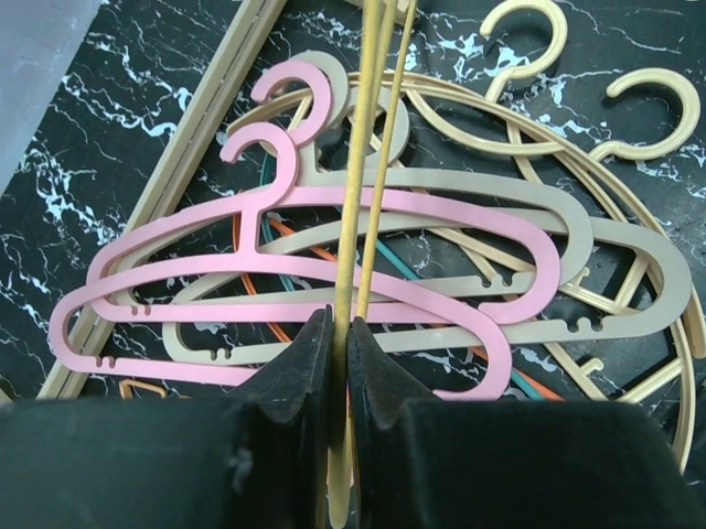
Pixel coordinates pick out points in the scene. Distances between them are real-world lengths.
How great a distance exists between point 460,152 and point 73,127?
45.9cm

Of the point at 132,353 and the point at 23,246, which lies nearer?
the point at 132,353

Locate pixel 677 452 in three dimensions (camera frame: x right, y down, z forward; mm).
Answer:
(234, 130, 301)

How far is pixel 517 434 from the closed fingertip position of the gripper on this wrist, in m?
0.118

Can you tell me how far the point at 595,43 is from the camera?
1.121 ft

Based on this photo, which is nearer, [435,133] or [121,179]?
[435,133]

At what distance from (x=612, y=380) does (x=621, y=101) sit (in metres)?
0.216

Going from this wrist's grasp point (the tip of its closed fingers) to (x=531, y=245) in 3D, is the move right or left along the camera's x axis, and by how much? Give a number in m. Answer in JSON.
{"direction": "right", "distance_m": 0.132}

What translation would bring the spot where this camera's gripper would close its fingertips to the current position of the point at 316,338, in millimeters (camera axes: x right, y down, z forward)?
(-6, 0, -35)

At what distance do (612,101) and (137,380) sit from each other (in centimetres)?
51.6

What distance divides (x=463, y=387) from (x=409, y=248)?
0.412ft

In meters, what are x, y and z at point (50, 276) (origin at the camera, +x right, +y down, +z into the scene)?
(-0.355, 0.010, 0.515)

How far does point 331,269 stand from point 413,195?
0.280 feet

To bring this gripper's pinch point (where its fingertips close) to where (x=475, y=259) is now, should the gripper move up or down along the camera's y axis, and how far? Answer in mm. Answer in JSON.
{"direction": "up", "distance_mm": 25}

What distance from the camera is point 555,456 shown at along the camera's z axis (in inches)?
1.24

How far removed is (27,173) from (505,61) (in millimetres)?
569

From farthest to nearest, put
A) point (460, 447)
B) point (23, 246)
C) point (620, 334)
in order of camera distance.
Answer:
point (23, 246)
point (620, 334)
point (460, 447)

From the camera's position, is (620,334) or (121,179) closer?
(620,334)

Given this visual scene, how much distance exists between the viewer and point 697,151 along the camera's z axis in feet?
1.037

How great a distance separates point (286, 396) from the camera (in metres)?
0.079

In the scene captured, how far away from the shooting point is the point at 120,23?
504 millimetres

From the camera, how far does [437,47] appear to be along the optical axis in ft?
1.254

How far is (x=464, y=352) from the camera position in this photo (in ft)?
1.182

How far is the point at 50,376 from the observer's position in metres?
0.447

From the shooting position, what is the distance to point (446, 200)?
0.326 metres

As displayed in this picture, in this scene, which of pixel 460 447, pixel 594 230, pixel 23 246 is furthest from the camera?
pixel 23 246

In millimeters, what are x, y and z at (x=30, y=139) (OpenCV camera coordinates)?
(-399, -163, 542)
